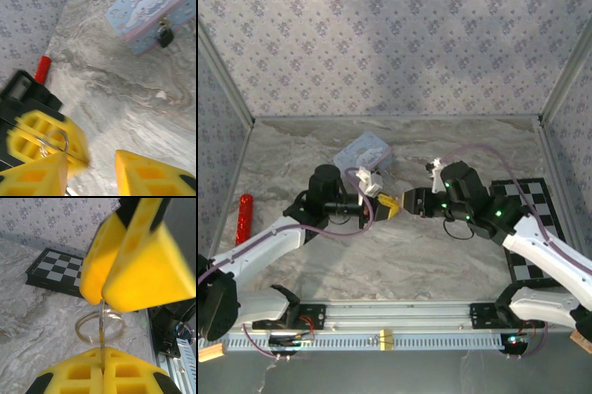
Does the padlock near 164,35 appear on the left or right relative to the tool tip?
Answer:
right
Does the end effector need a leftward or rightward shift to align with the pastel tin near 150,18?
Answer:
right
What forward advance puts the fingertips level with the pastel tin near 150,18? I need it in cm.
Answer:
28.3 centimetres
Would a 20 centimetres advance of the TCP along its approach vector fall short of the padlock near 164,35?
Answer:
yes
